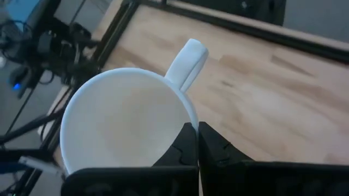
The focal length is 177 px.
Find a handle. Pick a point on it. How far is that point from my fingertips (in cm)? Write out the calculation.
Where the fingertips would meet: at (192, 128), depth ≈ 10.9 cm
Handle: at (186, 64), depth ≈ 11.7 cm
Forward = object depth - fingertip depth = 11.7 - 10.9 = 0.8 cm
Right of the fingertips ≈ -0.3 cm
Down from the fingertips ≈ -4.1 cm
Distance = √(forward² + right² + down²) = √(0.8² + (-0.3)² + (-4.1)²) = 4.2 cm
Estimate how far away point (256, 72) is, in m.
0.462
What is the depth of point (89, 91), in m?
0.120
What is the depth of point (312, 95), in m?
0.399
